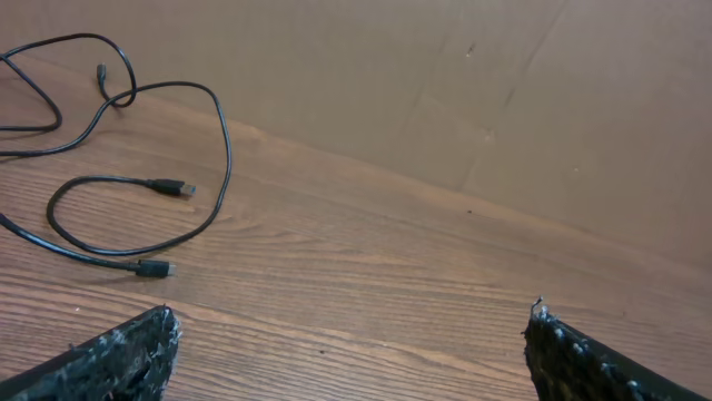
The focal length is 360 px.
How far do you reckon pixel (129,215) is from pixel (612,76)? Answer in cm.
Straight line: 72.0 cm.
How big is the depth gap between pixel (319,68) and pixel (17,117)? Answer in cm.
By about 16.2 cm.
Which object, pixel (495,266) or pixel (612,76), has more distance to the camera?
Pixel (612,76), I'd say.
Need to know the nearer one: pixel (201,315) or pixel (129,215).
Pixel (201,315) is closer.
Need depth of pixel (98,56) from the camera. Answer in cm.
Around 53.0 cm.
